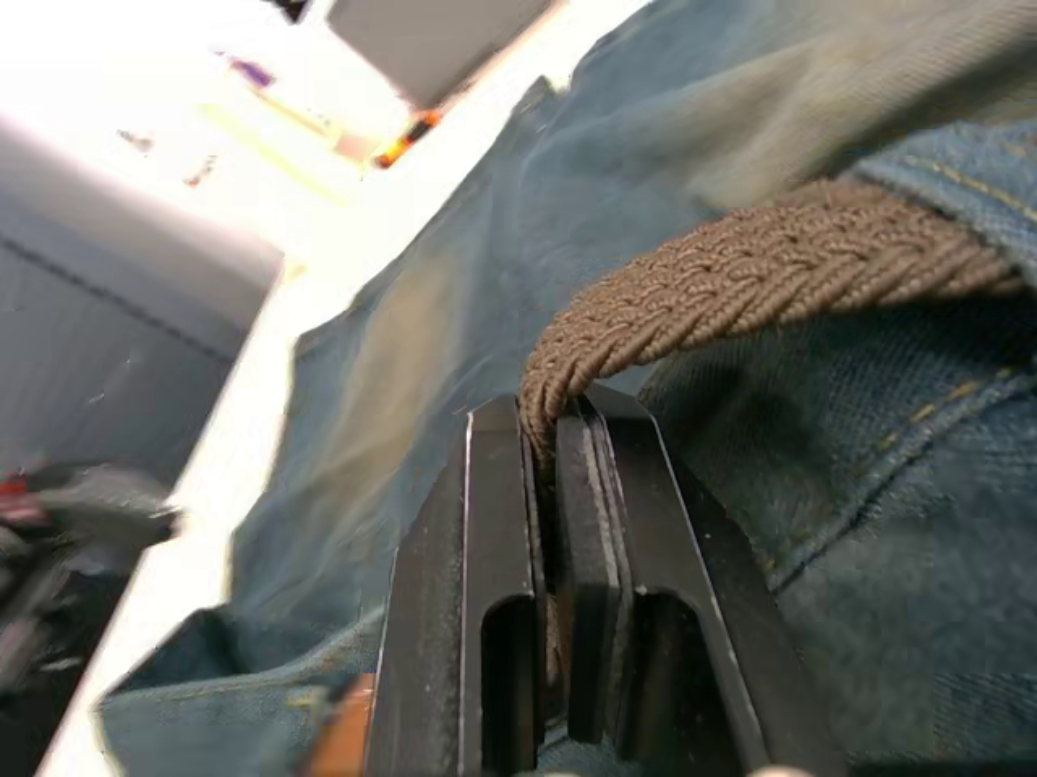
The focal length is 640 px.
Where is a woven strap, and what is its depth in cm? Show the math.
Pixel: (762, 267)
Opposite edges: (524, 375), (958, 221)
Size in the image = √((958 - 524)² + (375 - 221)²) = 461 px
True size ≈ 4.7 cm
Distance from the camera = focal length · true size / size in the image = 640 · 4.7 / 461 = 6.5 cm
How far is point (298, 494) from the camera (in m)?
0.37
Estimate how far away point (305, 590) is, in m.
0.29
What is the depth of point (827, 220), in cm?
6.6
